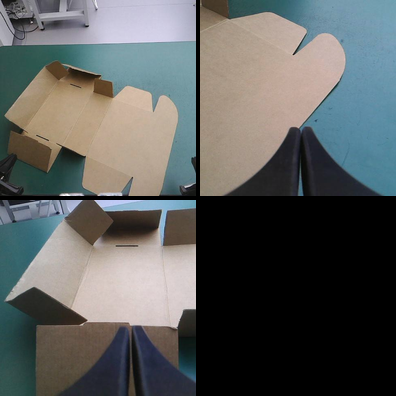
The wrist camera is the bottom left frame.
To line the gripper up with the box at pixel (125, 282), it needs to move 0.4 cm to the left.
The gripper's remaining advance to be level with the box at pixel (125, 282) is 26.0 cm.
